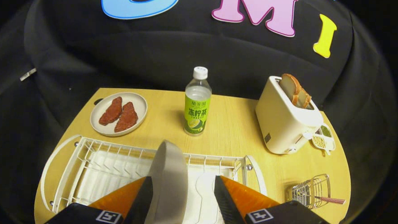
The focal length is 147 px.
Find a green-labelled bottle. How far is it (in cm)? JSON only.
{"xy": [197, 104], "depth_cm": 31.8}
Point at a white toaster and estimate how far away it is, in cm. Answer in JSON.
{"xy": [283, 120], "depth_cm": 30.4}
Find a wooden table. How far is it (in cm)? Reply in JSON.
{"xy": [236, 127], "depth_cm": 42.9}
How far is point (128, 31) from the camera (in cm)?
39.3
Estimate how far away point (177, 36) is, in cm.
42.2
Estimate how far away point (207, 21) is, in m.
0.37
